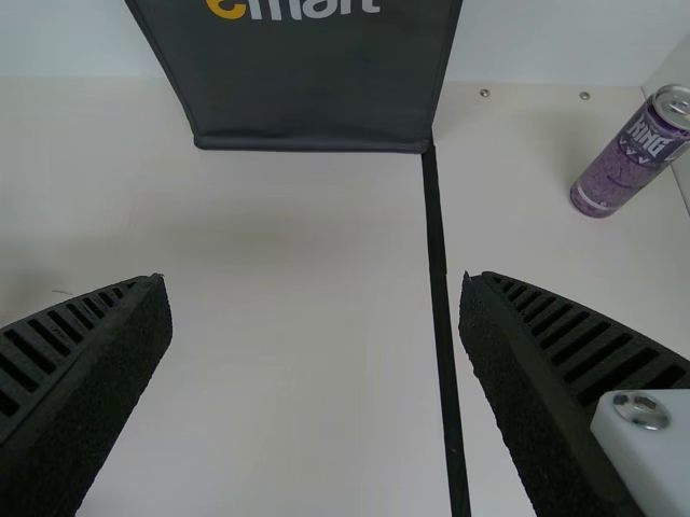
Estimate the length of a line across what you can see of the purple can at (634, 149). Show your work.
Real size ≈ 5.3 cm
Endpoints: (617, 135), (660, 171)
Size in the image = √((660 − 617)² + (171 − 135)²) = 56 px
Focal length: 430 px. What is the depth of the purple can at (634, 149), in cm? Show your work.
Distance from the camera = focal length × real size ÷ size in the image = 430 × 5.3 ÷ 56 = 40.7 cm
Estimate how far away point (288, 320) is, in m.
0.44
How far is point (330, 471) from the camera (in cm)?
38.3
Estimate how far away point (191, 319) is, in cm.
44.2
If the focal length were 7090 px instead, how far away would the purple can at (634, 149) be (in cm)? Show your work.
Distance from the camera = focal length × real size ÷ size in the image = 7090 × 5.3 ÷ 56 = 671.0 cm
